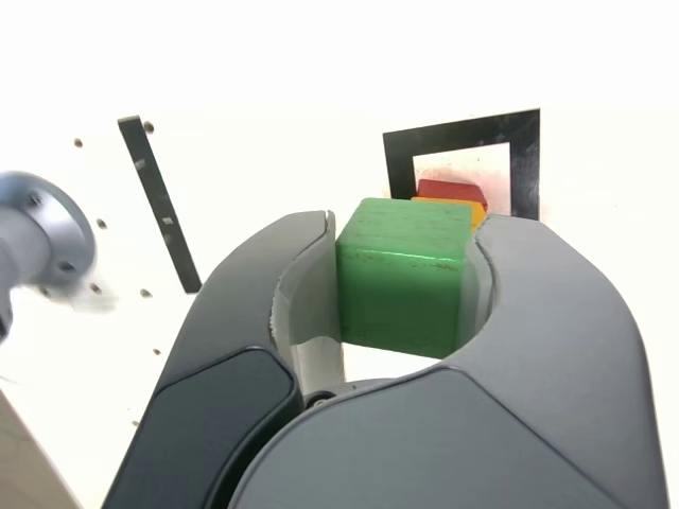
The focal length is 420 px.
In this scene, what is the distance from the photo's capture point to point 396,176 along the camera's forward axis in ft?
0.938

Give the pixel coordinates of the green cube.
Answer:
(404,273)

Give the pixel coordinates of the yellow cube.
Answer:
(476, 212)

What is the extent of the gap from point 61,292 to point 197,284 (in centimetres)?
14.5

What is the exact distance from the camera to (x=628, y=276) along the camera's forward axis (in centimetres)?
28.7

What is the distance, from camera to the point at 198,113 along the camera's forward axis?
29.1 centimetres

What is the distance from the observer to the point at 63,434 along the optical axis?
490 mm

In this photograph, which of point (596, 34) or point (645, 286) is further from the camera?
point (645, 286)

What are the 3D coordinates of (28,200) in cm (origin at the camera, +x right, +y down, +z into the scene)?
(-24.8, -4.4, 32.9)

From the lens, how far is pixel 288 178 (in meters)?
0.300

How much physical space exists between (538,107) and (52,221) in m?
0.369

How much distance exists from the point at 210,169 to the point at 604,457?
301 mm

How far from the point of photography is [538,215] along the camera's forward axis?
0.280 meters

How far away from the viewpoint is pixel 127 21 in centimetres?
27.2

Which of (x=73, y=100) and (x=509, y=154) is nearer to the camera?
(x=509, y=154)

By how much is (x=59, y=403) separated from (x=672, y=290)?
23.41 inches

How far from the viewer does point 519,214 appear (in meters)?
0.283

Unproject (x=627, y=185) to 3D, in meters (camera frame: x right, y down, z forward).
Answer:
(0.186, -0.045, 0.262)

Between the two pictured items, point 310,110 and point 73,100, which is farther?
point 73,100
